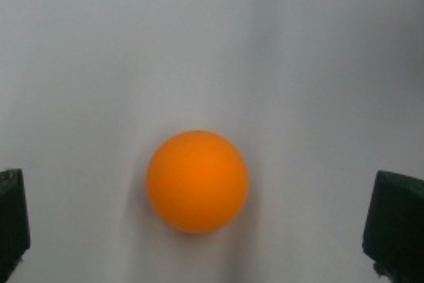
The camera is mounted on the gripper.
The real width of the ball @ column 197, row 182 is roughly 3.9 centimeters.
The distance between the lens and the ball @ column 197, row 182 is 12.0 centimeters.
